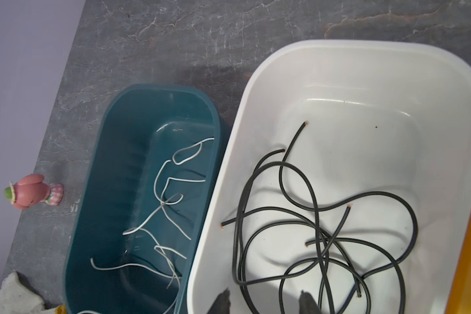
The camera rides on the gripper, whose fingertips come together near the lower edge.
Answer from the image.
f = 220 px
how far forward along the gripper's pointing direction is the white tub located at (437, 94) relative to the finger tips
9.9 cm.
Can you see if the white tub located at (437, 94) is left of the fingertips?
Nope.
